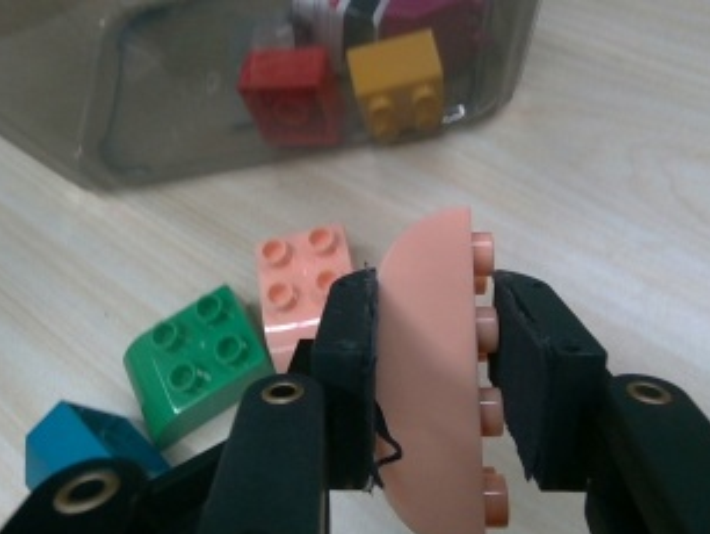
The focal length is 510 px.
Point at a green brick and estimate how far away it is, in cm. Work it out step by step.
Position in the image: (196, 358)
Edges: (139, 399), (252, 330)
Apparent size = √((252 − 139)² + (399 − 330)²) = 132 px
Actual size ≈ 4.2 cm
Distance from the camera = focal length × actual size ÷ apparent size = 510 × 4.2 ÷ 132 = 16.2 cm
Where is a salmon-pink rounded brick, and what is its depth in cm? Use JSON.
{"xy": [305, 258], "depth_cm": 16.8}
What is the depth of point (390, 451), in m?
0.09
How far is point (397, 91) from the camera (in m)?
0.18
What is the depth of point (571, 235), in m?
0.18
